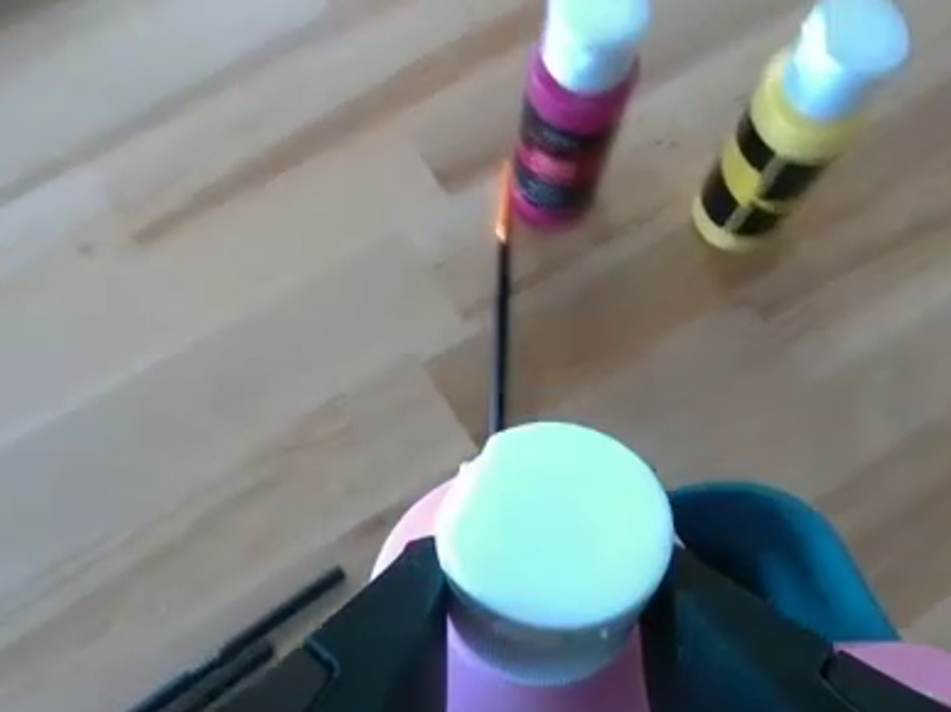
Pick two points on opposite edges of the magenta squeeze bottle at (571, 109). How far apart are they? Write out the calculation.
Real span ≈ 3.1 cm
Endpoints: (525, 100), (621, 119)
Span in the image = √((621 − 525)² + (119 − 100)²) = 98 px
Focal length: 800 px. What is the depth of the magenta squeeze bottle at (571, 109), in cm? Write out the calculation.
Depth = focal length × real span ÷ span in the image = 800 × 3.1 ÷ 98 = 25.3 cm
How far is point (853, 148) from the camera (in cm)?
32.1
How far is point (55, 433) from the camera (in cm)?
28.3
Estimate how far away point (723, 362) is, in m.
0.30
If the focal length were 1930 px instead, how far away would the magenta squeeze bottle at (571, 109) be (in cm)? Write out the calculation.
Depth = focal length × real span ÷ span in the image = 1930 × 3.1 ÷ 98 = 61.1 cm
